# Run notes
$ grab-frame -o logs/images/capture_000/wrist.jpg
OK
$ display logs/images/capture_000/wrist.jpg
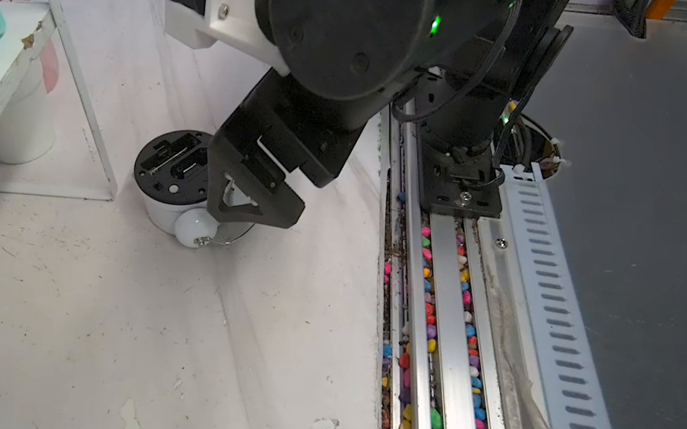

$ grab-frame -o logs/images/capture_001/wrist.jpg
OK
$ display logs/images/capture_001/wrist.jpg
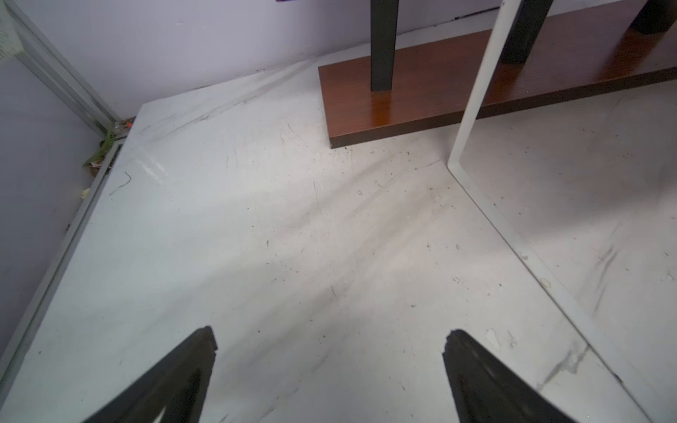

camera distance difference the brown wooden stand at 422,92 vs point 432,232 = 7.9 cm
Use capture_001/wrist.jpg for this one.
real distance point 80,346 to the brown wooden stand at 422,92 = 39.1 cm
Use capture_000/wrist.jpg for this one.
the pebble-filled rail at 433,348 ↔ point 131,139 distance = 35.1 cm
